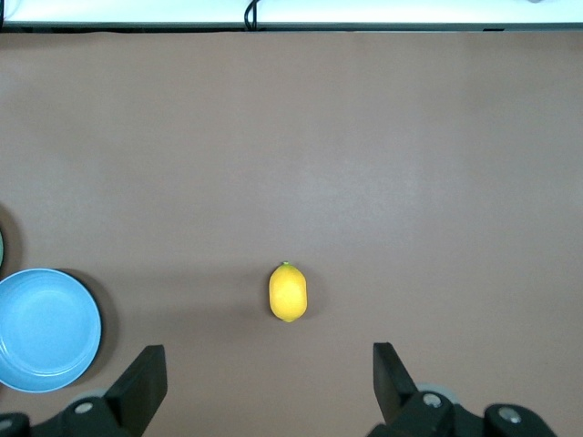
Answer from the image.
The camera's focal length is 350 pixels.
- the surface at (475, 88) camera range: 58.8 centimeters
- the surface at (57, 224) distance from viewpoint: 58.4 centimeters
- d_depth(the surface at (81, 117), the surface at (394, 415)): 47.3 centimeters
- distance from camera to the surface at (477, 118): 58.7 centimeters
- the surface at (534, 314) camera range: 58.1 centimeters
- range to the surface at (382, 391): 13.4 centimeters
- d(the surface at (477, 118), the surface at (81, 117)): 66.6 centimeters
